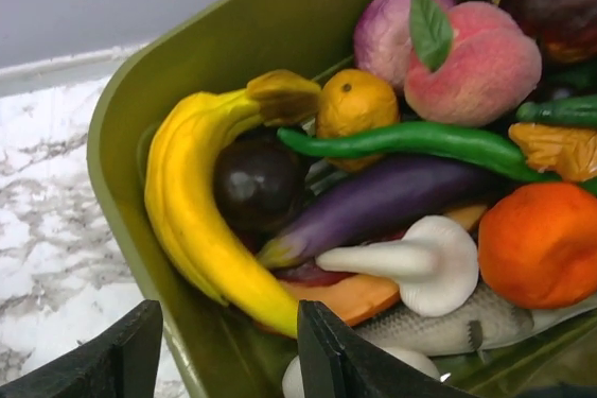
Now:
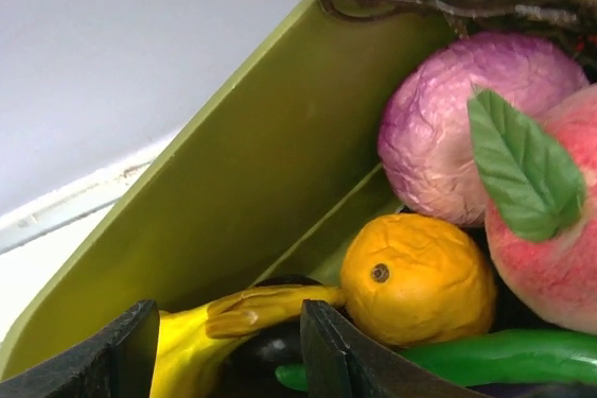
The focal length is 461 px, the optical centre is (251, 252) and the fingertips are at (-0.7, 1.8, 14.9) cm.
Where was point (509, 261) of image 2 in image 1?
[413, 84]
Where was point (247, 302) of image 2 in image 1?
[276, 77]
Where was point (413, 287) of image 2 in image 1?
[362, 96]
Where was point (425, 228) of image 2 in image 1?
[372, 76]
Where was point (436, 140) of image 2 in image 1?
[388, 28]
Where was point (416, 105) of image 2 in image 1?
[382, 7]
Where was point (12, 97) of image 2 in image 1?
out of view
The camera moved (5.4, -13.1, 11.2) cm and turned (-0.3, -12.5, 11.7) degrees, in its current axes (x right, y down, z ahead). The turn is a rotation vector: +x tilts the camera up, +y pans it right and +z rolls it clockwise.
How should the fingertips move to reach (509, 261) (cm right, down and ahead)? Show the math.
In image 1: (413, 84)
Lens distortion: small
Without the rotation = (413, 84) rotated by (0.3, 12.5, -11.7) degrees = (493, 21)
Shift in y = 21 − 261 = -240 px
Pixels from centre = 21 − 252 = -231 px
Depth = (focal length × move down − pixels from centre × move ahead) / shift = (461 × (-13.1) − (-231) × 11.2) / (-240) = (-6039.1 − (-2587.2)) / (-240) = -3451.9 / (-240) = 14.4 cm
Right of the camera = (x − centre x) × depth / focal length = (509 − 251) × 14.4 / 461 = 8.1 cm
Down from the camera = (y − centre y) × depth / focal length = (261 − 252) × 14.4 / 461 = 0.3 cm
From the fingertips = (right, down, depth) − fingertips = (8.1, 0.3, 14.4) − (-0.7, 1.8, 14.9) = (8.8, -1.5, -0.5) cm
Between the fingers? no
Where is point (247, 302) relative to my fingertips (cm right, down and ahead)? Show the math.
In image 1: (276, 77)
Lens distortion: small
Without the rotation = (276, 77) rotated by (0.3, 12.5, -11.7) degrees = (341, 57)
Shift in y = 57 − 302 = -245 px
Pixels from centre = 57 − 252 = -195 px
Depth = (focal length × move down − pixels from centre × move ahead) / shift = (461 × (-13.1) − (-195) × 11.2) / (-245) = (-6039.1 − (-2184)) / (-245) = -3855.1 / (-245) = 15.7 cm
Right of the camera = (x − centre x) × depth / focal length = (247 − 251) × 15.7 / 461 = -0.1 cm
Down from the camera = (y − centre y) × depth / focal length = (302 − 252) × 15.7 / 461 = 1.7 cm
From the fingertips = (right, down, depth) − fingertips = (-0.1, 1.7, 15.7) − (-0.7, 1.8, 14.9) = (0.6, -0.1, 0.8) cm
Between the fingers? maybe
